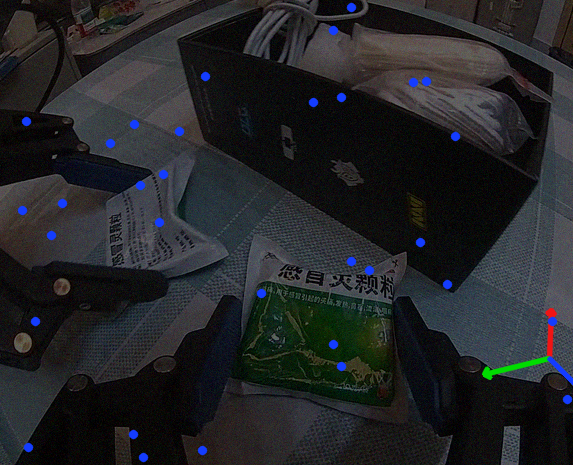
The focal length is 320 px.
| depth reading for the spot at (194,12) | 868 millimetres |
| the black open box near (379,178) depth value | 115 millimetres |
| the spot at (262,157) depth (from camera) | 166 millimetres |
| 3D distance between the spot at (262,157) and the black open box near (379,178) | 73 millimetres |
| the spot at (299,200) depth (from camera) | 166 millimetres |
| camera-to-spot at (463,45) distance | 106 millimetres |
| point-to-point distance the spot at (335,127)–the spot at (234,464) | 135 millimetres |
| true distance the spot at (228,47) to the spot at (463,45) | 133 millimetres |
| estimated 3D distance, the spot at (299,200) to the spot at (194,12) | 1078 millimetres |
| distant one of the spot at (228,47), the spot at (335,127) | the spot at (228,47) |
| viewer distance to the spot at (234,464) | 96 millimetres |
